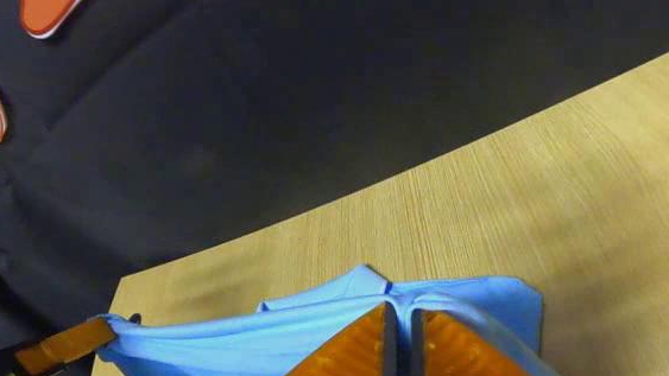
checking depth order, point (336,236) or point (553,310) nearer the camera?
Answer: point (553,310)
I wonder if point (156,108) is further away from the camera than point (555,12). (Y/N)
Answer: Y
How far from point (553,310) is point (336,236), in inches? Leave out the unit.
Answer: 10.0
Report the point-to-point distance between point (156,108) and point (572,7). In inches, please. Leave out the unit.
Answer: 15.7
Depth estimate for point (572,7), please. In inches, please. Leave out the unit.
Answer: 9.4
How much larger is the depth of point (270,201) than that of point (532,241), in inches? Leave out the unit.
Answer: 7.7
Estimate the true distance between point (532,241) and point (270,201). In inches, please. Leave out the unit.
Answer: 12.2
